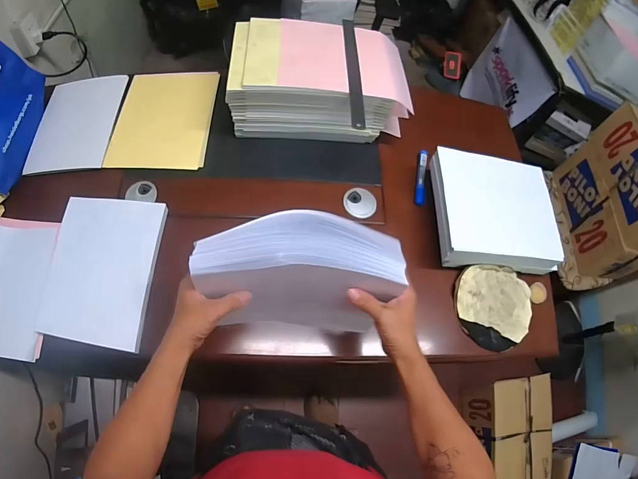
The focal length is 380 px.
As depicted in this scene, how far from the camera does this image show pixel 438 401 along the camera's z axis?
0.433 metres

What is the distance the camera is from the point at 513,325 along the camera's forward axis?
69.1 centimetres

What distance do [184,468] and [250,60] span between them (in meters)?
0.920

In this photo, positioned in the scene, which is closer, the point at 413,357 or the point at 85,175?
the point at 413,357

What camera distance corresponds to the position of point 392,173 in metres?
0.791

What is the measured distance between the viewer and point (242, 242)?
456 millimetres

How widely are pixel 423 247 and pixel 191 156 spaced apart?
0.501 metres

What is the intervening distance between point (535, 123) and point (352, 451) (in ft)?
5.101

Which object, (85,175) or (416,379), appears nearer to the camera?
(416,379)

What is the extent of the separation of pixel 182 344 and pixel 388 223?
460mm

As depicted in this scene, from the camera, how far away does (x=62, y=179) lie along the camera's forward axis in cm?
67.4

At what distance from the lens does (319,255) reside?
1.532 ft

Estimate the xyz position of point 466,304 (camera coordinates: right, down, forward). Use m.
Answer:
(0.290, 0.121, 0.693)

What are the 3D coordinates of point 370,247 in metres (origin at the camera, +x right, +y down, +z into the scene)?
(0.065, 0.009, 0.473)

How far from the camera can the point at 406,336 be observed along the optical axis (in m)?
0.482

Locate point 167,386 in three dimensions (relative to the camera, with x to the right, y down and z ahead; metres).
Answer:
(-0.186, 0.178, 0.412)

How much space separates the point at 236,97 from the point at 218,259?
35.3 centimetres

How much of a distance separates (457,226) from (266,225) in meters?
0.364

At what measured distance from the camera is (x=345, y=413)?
127.9 cm

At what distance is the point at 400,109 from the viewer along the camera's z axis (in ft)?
2.331
